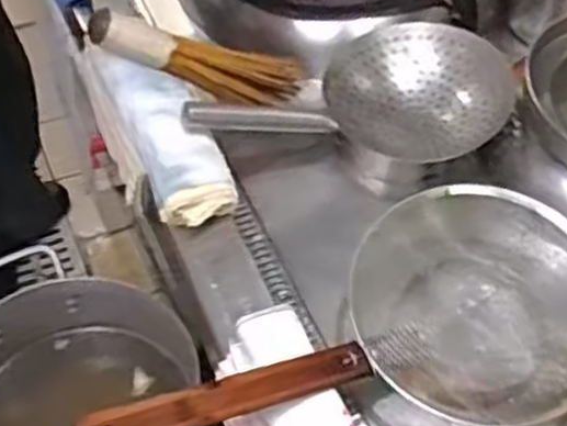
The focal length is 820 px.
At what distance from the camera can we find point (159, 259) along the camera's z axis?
74.42 inches

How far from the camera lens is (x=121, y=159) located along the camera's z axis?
42.18 inches

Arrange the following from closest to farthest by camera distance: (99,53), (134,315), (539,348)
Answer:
(539,348) → (99,53) → (134,315)

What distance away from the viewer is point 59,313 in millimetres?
1114

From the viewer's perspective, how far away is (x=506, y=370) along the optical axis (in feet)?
3.024

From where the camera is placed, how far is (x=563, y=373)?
2.933 ft

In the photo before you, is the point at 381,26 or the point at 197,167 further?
the point at 381,26

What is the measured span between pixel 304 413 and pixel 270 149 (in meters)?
0.441

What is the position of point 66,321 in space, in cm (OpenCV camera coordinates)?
(-29.5, 14.7, 113.0)

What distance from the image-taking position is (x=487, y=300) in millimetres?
963

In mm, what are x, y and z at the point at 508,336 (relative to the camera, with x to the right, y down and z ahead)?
(260, 142, 939)

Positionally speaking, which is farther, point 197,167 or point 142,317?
point 142,317

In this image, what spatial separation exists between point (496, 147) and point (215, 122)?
0.376 m

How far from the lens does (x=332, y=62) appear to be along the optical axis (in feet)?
3.766

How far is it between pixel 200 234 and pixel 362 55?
1.226 ft

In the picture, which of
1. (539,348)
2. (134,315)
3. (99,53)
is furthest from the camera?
(134,315)

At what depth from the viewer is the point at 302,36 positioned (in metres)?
1.200

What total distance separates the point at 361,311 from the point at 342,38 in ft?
1.365

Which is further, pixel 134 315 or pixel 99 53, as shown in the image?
pixel 134 315

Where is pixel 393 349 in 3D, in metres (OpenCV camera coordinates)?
(0.116, 0.145, 0.866)

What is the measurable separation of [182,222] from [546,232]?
0.430 metres

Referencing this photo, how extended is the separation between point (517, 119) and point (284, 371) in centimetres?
49.4

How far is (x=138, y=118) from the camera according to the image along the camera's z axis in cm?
101.4
